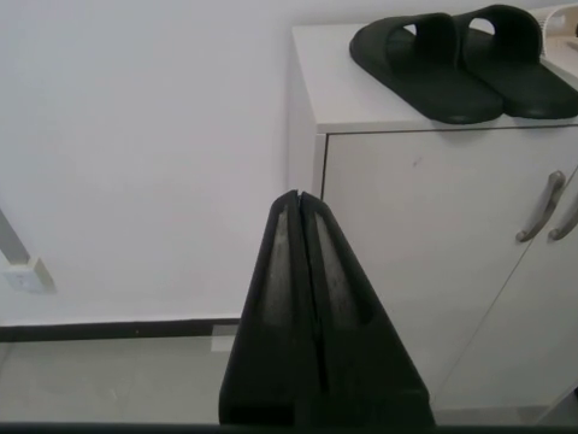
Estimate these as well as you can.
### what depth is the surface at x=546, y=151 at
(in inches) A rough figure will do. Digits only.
13

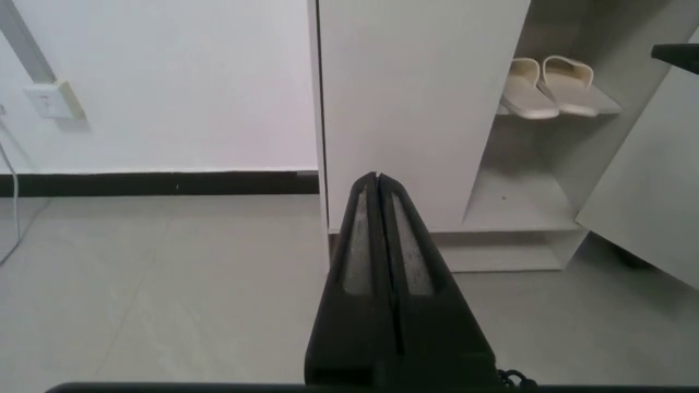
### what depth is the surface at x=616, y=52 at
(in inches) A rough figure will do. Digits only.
19

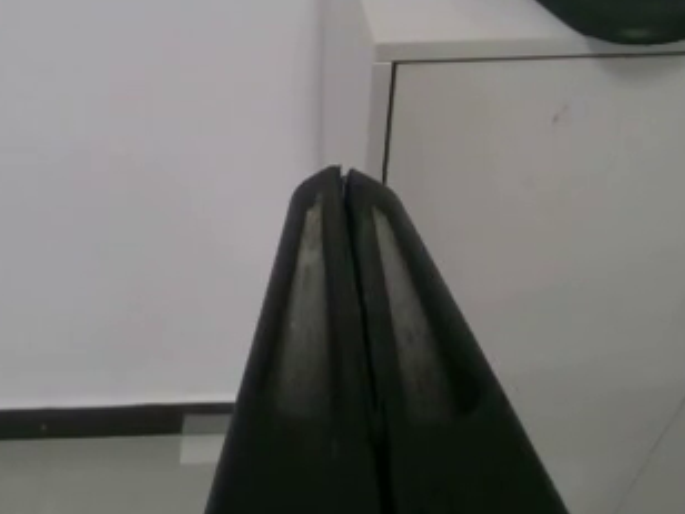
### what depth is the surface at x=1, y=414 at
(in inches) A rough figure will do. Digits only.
32

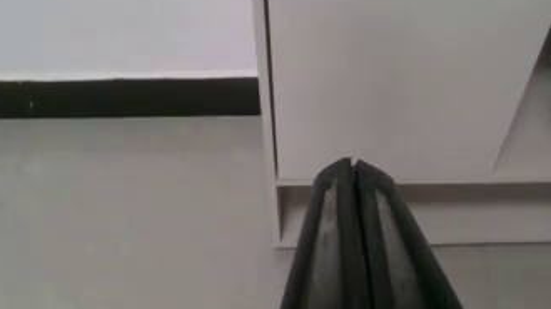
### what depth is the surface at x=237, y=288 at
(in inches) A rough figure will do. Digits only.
23

